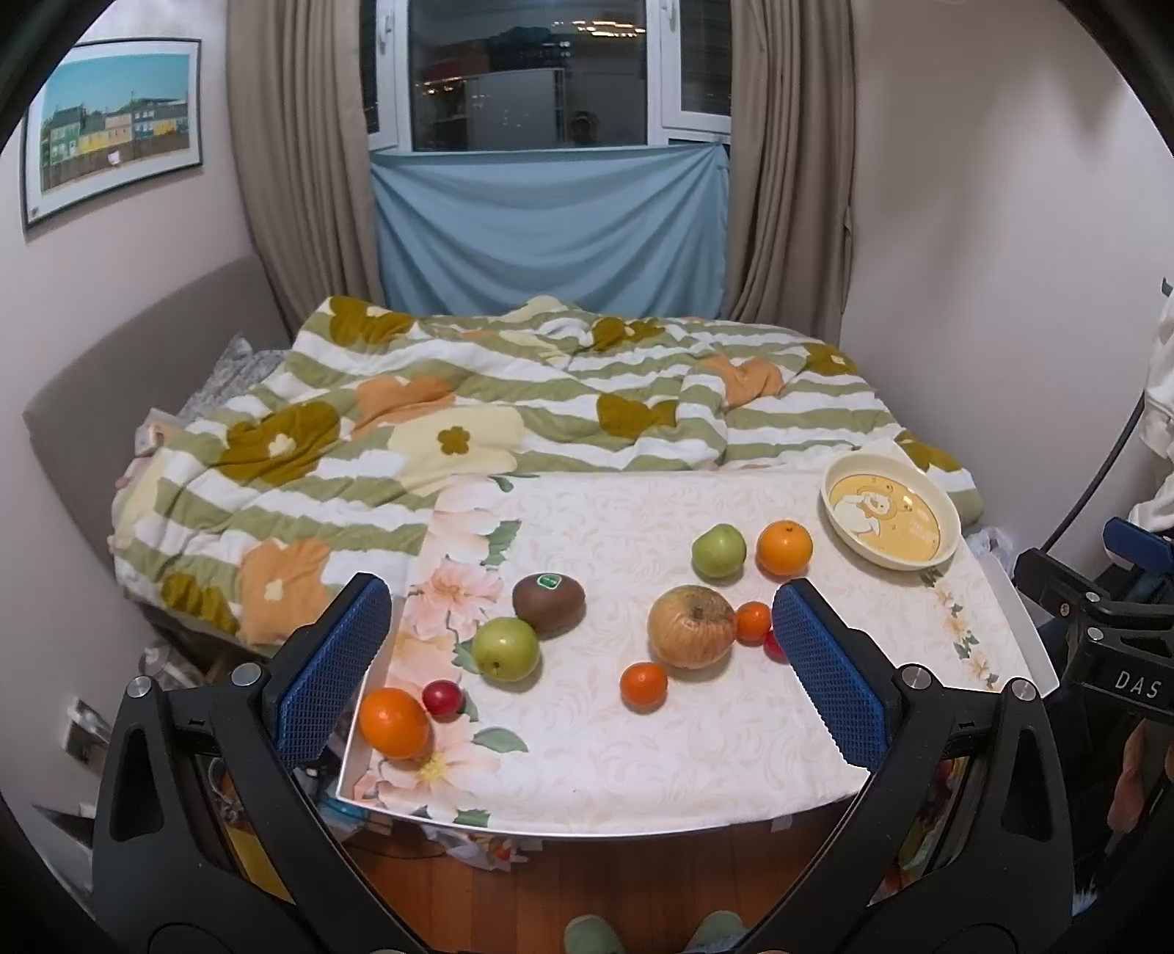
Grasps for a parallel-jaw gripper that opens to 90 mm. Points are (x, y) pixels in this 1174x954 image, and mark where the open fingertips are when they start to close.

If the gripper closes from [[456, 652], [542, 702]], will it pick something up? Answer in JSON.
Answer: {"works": false, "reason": "slips"}

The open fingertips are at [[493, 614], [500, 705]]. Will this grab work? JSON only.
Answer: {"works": true}

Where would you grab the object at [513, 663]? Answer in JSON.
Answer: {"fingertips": [[465, 668], [551, 644]]}

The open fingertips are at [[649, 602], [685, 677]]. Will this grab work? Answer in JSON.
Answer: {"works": true}

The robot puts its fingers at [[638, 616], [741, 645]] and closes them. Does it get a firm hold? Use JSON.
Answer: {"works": true}

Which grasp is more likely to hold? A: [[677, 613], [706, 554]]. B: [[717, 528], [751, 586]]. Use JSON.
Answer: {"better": "B", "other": "finger_hits_object"}

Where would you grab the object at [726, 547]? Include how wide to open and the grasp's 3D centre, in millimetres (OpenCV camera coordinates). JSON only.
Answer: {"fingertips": [[681, 550], [751, 569]], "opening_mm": 74, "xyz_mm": [129, 108, 420]}

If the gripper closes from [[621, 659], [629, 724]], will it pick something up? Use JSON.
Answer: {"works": true}

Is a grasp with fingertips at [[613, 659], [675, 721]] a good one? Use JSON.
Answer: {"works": true}

